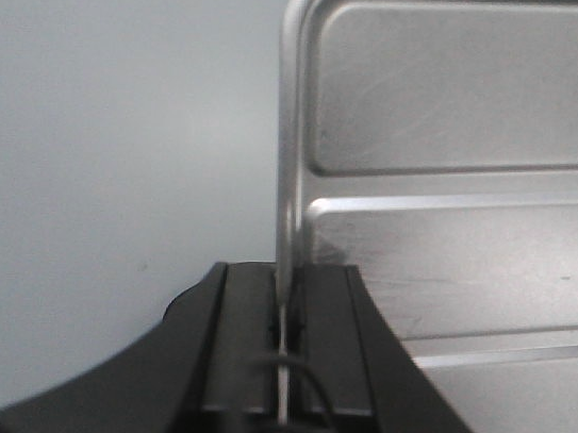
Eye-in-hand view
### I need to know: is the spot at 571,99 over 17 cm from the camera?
no

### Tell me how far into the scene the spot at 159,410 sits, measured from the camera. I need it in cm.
6.5 cm

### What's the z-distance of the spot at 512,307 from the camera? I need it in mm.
149 mm

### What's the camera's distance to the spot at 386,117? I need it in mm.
124 mm

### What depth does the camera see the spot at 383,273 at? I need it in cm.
13.8 cm

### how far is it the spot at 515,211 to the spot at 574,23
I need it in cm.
4.8 cm

